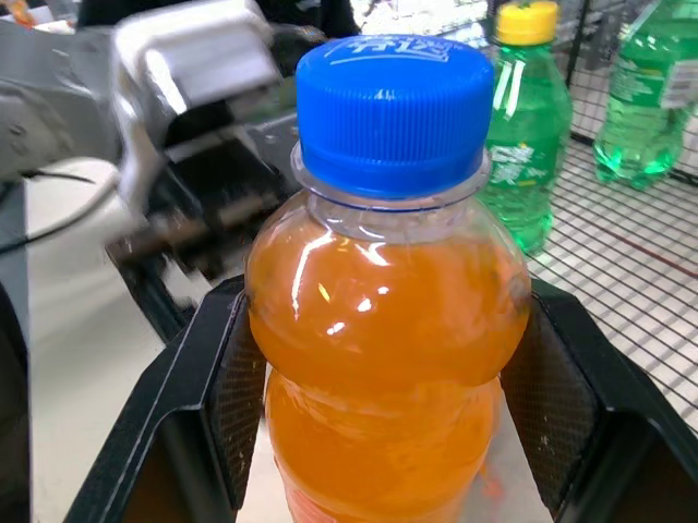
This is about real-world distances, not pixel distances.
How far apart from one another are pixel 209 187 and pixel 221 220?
0.038 ft

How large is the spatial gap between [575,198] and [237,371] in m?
0.354

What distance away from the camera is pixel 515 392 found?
0.084m

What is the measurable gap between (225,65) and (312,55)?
0.063 meters

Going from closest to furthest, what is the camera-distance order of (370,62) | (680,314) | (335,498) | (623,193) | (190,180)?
1. (370,62)
2. (335,498)
3. (190,180)
4. (680,314)
5. (623,193)

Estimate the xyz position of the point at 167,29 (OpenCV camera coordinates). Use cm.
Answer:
(-4.7, -6.2, 11.5)

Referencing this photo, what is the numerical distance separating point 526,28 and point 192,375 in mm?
235

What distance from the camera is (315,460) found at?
9.1 cm

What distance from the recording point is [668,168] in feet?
1.117

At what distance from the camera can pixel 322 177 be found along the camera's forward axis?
63 mm

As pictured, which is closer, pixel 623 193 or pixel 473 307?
pixel 473 307

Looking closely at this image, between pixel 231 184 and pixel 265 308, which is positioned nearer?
pixel 265 308

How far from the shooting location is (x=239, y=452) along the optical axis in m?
0.072

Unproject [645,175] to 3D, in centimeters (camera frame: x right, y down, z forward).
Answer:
(24.2, -6.8, 33.9)

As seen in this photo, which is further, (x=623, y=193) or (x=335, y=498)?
(x=623, y=193)

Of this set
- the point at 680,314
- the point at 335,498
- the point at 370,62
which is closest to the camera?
the point at 370,62

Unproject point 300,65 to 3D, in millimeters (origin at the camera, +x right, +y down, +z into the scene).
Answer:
(-6, -29, 63)

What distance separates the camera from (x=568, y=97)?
0.244m

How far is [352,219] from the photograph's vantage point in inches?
2.59

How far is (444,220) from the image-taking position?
0.212 feet

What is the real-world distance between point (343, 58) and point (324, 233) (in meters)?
0.027

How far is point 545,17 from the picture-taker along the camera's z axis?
21.4cm

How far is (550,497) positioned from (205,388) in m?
0.058
